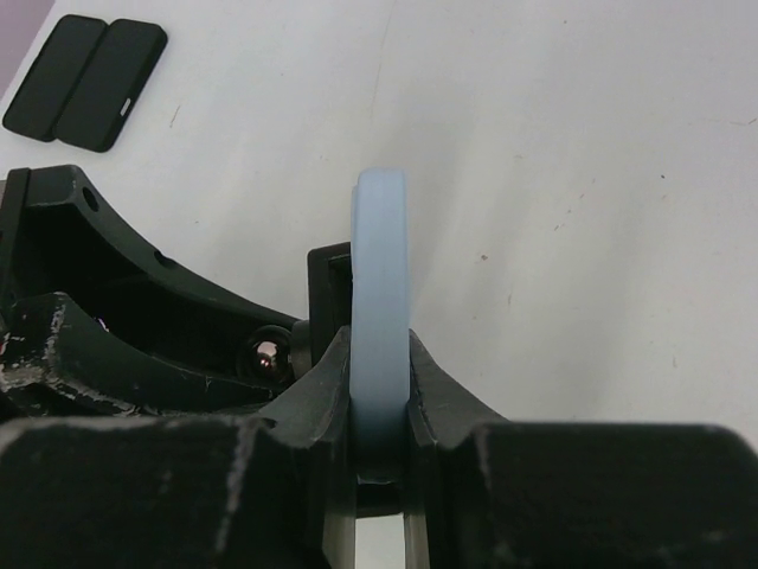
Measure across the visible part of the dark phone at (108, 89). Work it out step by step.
Actual size ~ 15.0 cm
Edges: (78, 146), (144, 23)
Size in pixels = sqrt((144 - 78)**2 + (146 - 23)**2) = 140 px
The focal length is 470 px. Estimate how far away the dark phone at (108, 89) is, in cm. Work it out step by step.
Distance from the camera = focal length * actual size / size in pixels = 470 * 15.0 / 140 = 50.4 cm
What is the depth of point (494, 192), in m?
0.361
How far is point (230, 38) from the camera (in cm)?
47.0
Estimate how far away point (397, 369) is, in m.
0.092
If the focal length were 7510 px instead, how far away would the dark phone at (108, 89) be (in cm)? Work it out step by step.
Distance from the camera = focal length * actual size / size in pixels = 7510 * 15.0 / 140 = 804.6 cm
